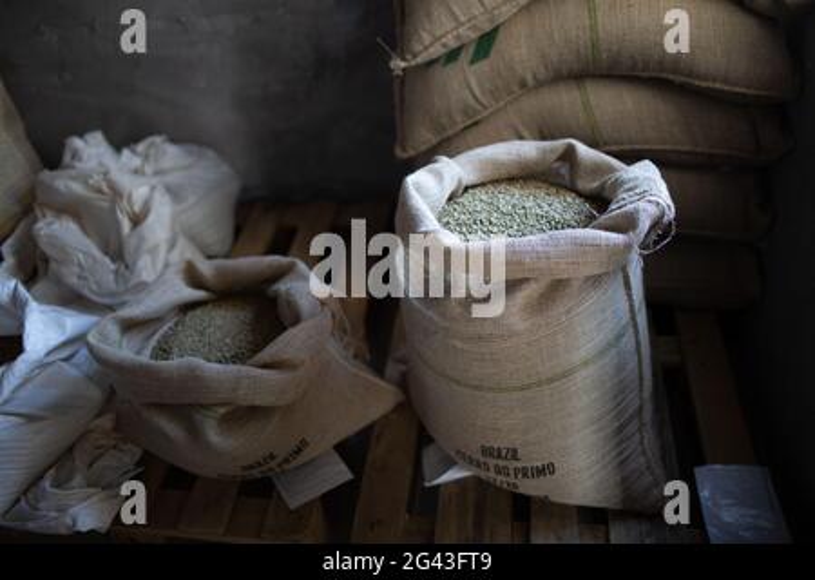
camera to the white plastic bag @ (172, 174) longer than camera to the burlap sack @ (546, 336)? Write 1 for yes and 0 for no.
1
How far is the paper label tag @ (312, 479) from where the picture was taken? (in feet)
7.7
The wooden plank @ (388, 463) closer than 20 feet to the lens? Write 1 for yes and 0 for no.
1
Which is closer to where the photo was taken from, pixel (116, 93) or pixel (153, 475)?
pixel (153, 475)
